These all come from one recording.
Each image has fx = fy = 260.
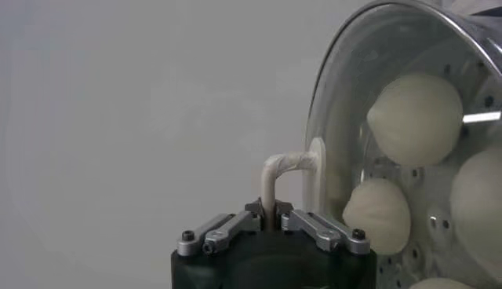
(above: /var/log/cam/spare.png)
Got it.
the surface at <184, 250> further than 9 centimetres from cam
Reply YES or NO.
YES
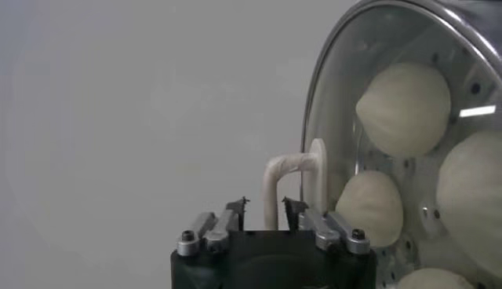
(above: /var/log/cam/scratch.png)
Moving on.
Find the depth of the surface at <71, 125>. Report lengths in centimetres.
50.0
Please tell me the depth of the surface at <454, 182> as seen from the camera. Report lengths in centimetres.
12.8
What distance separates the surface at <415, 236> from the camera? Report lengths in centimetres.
22.2
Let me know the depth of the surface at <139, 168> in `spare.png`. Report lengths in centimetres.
50.4
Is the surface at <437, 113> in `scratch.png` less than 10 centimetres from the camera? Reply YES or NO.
NO
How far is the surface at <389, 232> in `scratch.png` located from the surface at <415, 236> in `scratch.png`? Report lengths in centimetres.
2.1
